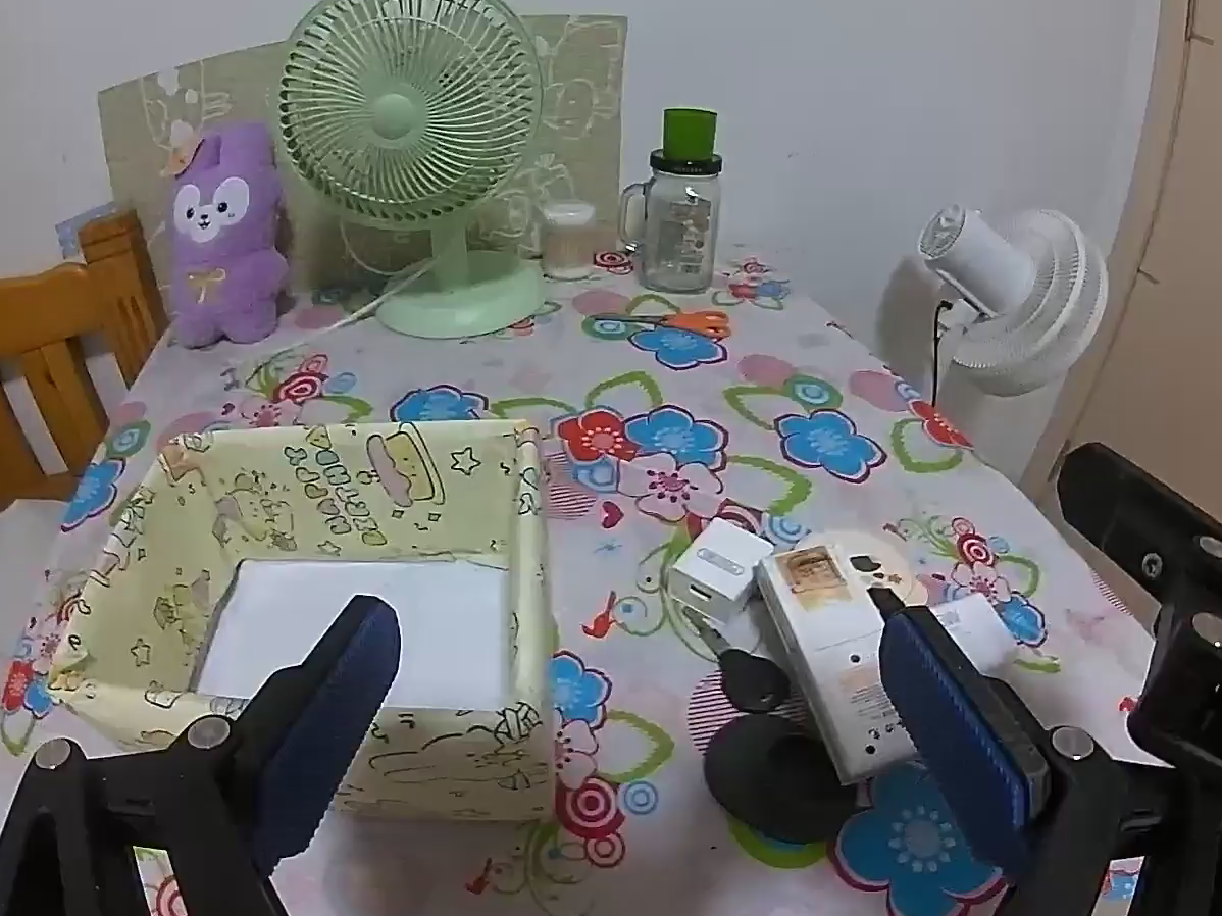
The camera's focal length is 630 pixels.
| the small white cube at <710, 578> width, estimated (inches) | 1.6 |
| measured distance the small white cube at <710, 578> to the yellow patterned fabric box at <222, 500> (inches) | 10.4 |
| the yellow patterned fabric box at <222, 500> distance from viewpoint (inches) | 11.1 |
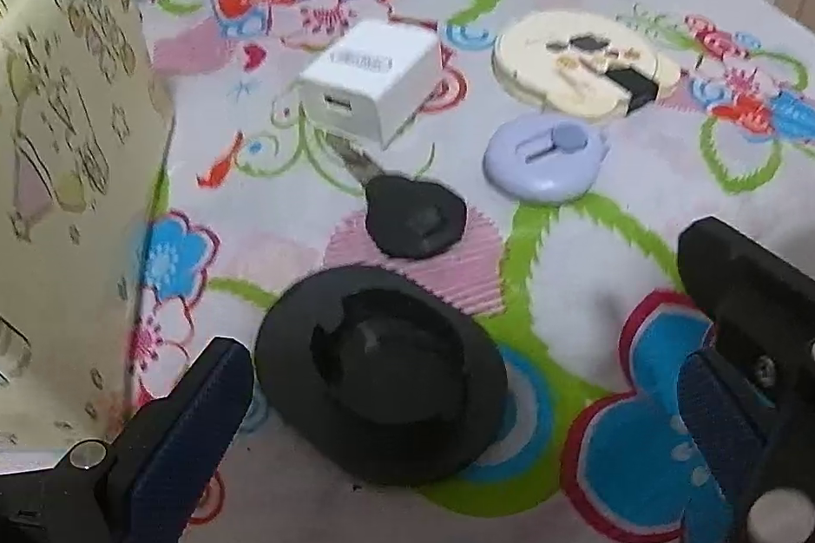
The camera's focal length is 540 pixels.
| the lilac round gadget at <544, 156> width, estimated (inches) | 1.5 |
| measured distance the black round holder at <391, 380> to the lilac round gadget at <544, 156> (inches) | 3.6 |
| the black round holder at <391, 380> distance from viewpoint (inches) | 5.0 |
